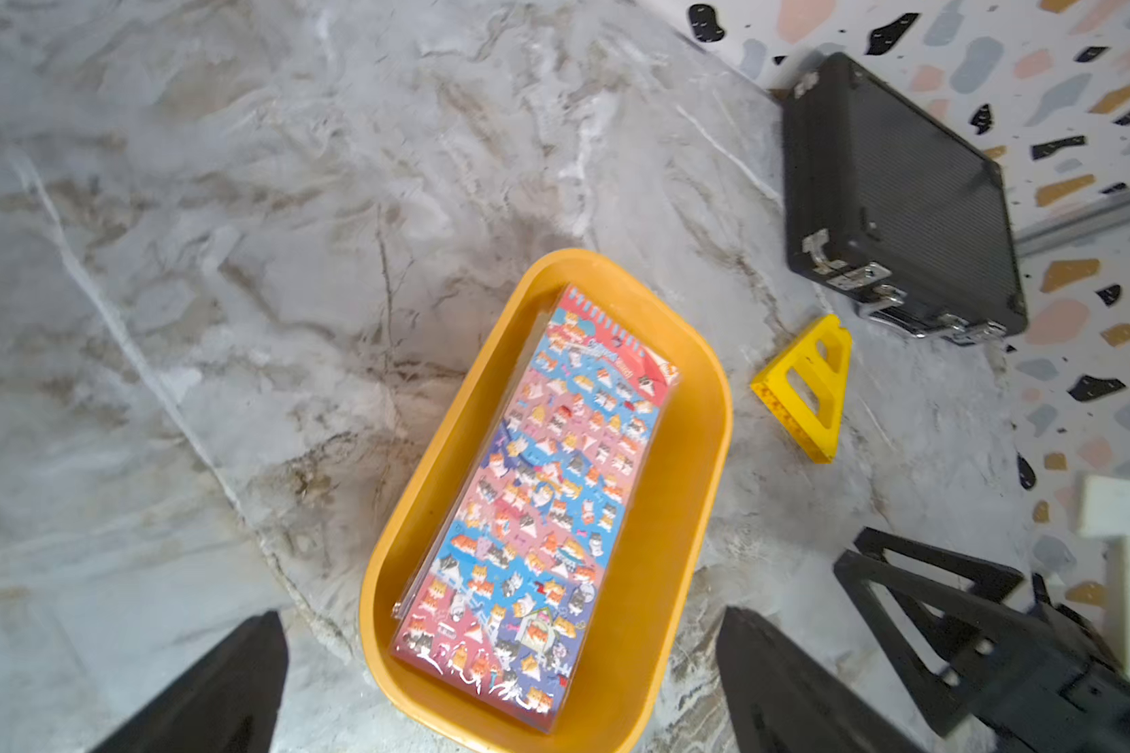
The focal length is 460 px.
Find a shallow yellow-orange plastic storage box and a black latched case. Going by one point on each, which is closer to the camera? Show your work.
Shallow yellow-orange plastic storage box: pixel (599, 727), depth ≈ 23.5 cm
Black latched case: pixel (898, 217), depth ≈ 42.1 cm
Depths: 23.5 < 42.1
Closer to the camera: shallow yellow-orange plastic storage box
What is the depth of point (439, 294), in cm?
29.4
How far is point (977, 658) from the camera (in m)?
0.21
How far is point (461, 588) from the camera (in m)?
0.23
